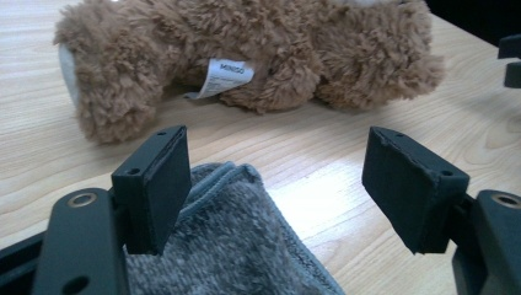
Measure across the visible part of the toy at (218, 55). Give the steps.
Physical size ≈ 26.8 cm
Endpoints: (68, 75), (429, 28)
Size in the image = √((429 - 68)² + (75 - 28)²) = 364 px
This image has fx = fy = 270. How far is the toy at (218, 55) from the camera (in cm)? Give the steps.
Depth = focal length · physical size / size in the image = 270 · 26.8 / 364 = 19.9 cm
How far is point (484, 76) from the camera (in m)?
0.378
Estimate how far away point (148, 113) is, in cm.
19.4
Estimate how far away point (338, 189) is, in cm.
21.0
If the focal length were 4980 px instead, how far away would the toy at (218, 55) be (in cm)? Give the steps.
Depth = focal length · physical size / size in the image = 4980 · 26.8 / 364 = 366.7 cm
